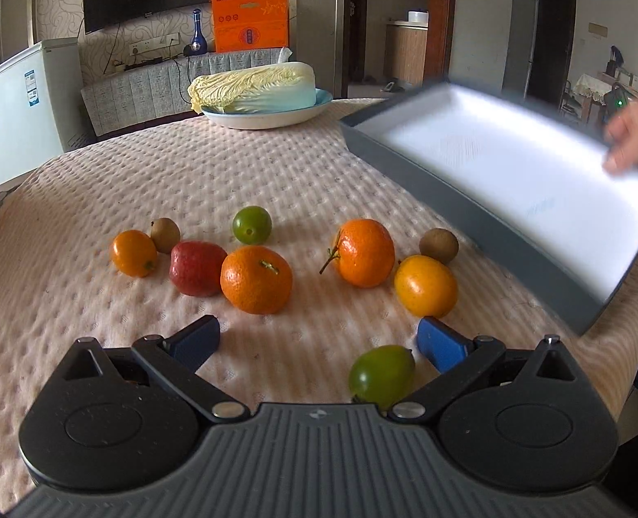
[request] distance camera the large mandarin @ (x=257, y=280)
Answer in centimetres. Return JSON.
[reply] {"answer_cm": 14.7}
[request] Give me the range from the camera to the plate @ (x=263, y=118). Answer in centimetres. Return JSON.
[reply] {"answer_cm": 35.9}
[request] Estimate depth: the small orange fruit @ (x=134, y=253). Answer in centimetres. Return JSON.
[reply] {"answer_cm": 17.0}
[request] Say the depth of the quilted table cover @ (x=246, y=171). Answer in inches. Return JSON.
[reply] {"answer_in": 11.5}
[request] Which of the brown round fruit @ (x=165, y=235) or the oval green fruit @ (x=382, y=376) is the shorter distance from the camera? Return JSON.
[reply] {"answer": "oval green fruit"}
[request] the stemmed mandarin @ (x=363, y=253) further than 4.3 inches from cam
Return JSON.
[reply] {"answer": true}
